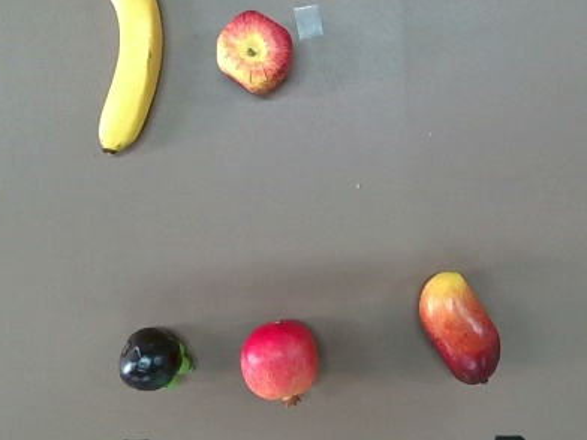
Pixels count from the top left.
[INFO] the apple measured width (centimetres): 6.8
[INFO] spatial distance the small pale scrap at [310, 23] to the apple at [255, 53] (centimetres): 8.0
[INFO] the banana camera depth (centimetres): 53.0
